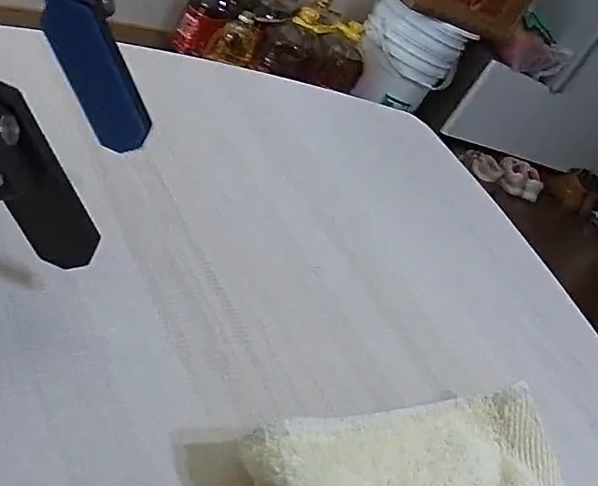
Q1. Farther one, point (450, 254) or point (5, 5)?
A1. point (5, 5)

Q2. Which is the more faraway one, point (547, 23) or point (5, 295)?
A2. point (547, 23)

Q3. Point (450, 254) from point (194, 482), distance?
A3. about 0.206 m

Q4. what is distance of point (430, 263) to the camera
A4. about 0.317 m

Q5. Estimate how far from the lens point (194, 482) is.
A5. about 0.163 m

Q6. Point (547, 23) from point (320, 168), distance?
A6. about 2.175 m

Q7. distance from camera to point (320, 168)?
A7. about 0.332 m

